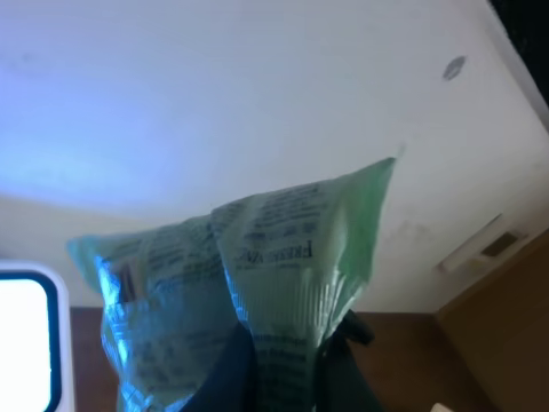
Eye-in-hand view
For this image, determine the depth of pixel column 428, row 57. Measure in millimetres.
272
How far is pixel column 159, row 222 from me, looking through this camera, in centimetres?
29.0
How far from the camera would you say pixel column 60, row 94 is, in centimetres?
19.4
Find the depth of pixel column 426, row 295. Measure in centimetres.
69.8
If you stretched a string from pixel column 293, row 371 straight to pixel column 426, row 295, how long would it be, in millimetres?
705
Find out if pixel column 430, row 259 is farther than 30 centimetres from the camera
yes
